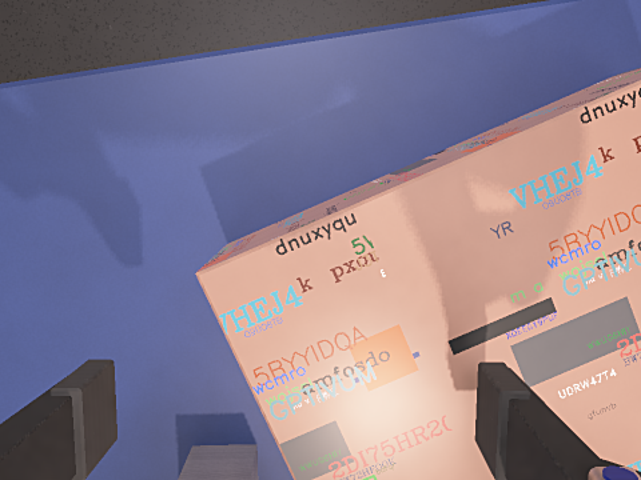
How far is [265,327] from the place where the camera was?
14.3 cm

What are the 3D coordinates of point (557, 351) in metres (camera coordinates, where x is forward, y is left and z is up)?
(0.145, -0.061, -0.029)

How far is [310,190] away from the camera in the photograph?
193 mm

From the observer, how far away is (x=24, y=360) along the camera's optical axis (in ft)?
0.655

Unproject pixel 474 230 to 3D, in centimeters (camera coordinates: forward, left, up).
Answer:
(14.0, -3.9, 0.3)

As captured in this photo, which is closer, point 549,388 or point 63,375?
point 549,388

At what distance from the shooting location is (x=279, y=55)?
187mm

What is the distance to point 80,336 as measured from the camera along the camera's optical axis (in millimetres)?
199

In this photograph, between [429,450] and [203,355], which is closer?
[429,450]

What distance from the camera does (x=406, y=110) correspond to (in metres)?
0.190

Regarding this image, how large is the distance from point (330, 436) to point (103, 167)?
4.54 inches

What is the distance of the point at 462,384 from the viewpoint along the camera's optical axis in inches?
5.74

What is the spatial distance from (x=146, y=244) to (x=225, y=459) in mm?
78

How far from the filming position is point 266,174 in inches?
7.56

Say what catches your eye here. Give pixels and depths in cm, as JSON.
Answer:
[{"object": "box", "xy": [524, 276], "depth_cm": 14.2}]

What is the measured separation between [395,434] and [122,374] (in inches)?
4.10

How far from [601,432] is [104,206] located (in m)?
0.166
